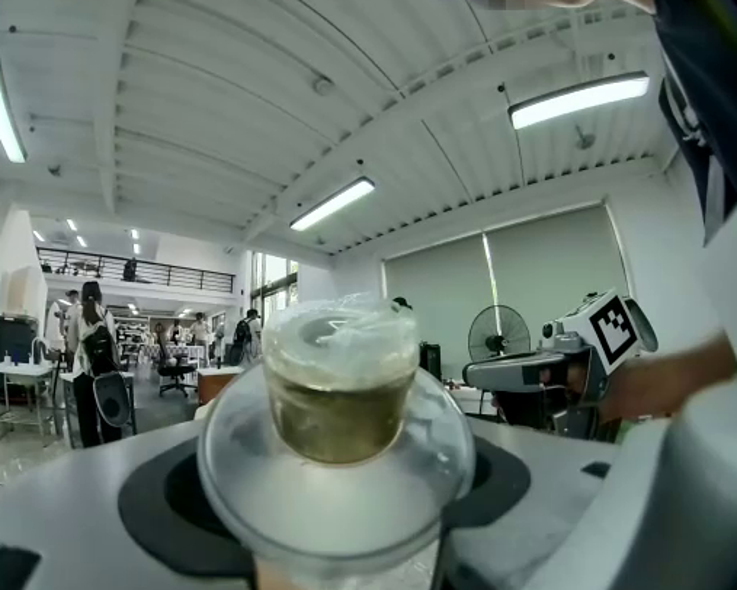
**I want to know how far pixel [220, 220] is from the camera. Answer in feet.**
roughly 9.0 ft

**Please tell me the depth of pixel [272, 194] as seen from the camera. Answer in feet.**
roughly 7.9 ft

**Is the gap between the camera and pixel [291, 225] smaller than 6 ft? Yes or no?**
no

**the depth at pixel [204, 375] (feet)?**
roughly 7.0 ft

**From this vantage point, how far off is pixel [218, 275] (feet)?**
roughly 18.2 ft

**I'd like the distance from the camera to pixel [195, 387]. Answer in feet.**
roughly 9.0 ft

